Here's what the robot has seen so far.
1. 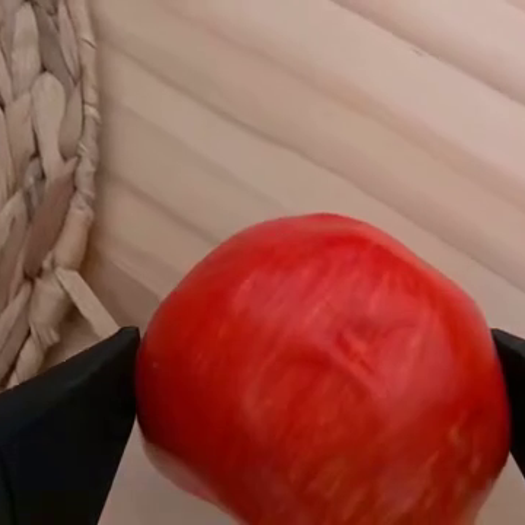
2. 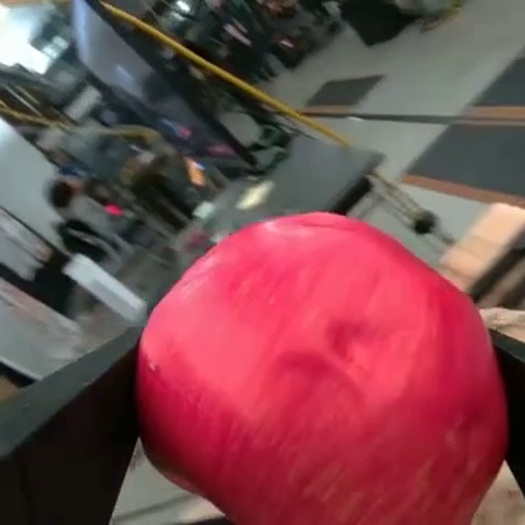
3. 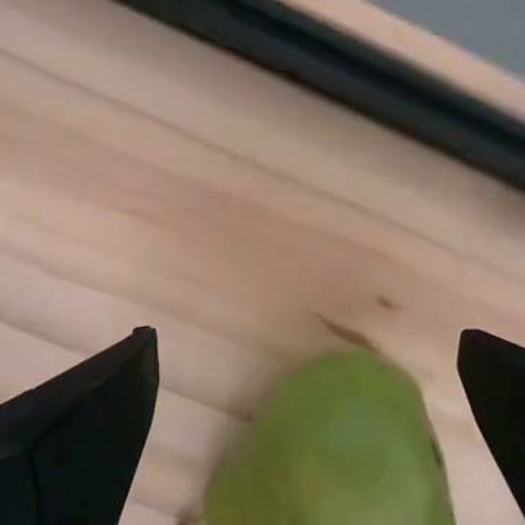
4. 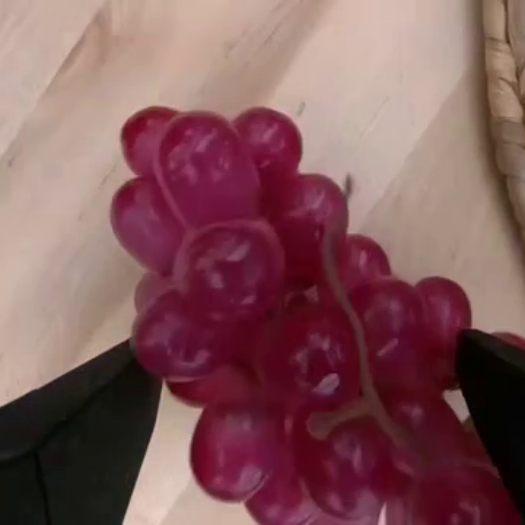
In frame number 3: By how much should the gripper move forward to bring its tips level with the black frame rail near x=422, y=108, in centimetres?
9.0 centimetres
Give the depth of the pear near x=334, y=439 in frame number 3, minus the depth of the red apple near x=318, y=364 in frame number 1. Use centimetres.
9.6 centimetres
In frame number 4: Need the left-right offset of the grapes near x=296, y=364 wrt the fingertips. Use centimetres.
0.6 centimetres left
